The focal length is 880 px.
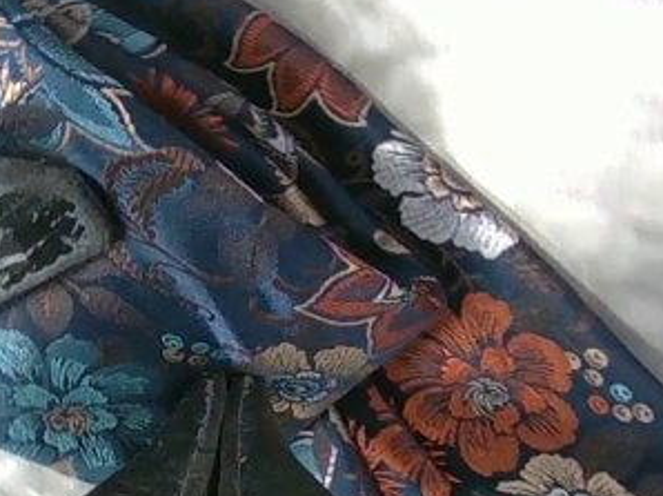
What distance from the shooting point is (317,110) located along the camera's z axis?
5.54 inches

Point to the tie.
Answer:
[421,339]

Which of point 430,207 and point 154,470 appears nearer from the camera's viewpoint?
point 154,470

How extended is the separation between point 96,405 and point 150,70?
0.053 m

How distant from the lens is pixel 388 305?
0.130 metres

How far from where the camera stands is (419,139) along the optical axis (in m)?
0.142

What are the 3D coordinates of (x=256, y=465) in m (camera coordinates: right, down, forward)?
(-0.009, 0.025, 0.100)

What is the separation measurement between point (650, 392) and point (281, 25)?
3.13 inches

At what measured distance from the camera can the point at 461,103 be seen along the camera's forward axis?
138 millimetres

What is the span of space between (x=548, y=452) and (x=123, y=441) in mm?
68

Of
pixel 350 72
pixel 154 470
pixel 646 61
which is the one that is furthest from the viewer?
pixel 350 72

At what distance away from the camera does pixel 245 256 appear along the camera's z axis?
123 millimetres

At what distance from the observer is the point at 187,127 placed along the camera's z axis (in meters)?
0.124

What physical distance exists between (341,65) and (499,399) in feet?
0.196

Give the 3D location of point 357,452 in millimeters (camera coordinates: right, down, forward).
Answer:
(4, 35, 148)

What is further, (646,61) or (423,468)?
(423,468)

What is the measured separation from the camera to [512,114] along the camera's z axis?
5.29 inches

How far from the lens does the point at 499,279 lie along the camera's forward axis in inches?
5.40
